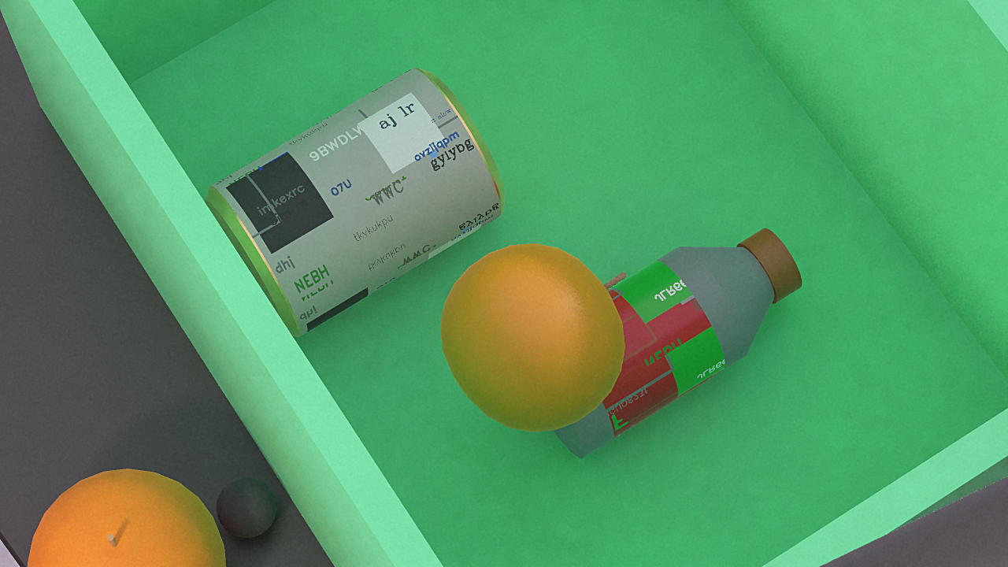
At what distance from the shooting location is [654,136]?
116.5 cm

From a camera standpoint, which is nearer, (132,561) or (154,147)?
(154,147)

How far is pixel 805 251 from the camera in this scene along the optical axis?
1.146m

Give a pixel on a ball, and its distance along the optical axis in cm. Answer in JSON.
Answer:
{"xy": [246, 507], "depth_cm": 108.4}

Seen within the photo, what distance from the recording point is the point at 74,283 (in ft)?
3.759

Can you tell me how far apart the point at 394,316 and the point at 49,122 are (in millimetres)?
183

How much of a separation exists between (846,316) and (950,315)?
0.150ft

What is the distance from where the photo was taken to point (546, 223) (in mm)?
1151

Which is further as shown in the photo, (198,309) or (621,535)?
(621,535)

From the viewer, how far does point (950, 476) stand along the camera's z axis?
0.885 meters

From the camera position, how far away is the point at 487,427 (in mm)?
1119

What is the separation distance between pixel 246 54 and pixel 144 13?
66 millimetres

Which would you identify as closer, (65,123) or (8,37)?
(65,123)

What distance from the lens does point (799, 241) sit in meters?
1.148

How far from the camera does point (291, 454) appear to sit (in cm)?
99.4

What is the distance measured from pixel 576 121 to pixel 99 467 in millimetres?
260

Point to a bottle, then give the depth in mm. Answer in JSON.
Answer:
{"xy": [685, 327], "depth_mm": 1078}

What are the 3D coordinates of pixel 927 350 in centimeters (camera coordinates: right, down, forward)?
(18.3, 2.9, 113.0)

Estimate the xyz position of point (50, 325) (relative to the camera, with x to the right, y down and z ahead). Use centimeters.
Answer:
(-19.8, 1.8, 113.9)
